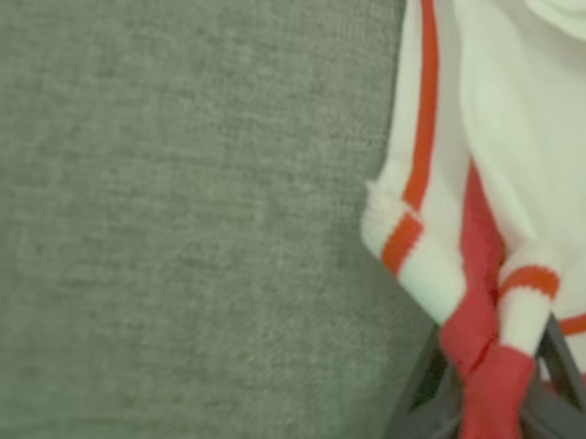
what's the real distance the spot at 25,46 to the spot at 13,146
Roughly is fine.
~2 cm.

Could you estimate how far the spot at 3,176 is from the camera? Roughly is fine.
~10 cm.

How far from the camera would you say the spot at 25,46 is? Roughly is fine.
~11 cm.

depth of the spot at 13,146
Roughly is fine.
~11 cm.

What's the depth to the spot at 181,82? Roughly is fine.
~11 cm.

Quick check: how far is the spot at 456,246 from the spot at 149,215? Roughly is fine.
~5 cm.

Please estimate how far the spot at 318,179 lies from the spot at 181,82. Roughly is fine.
~3 cm.

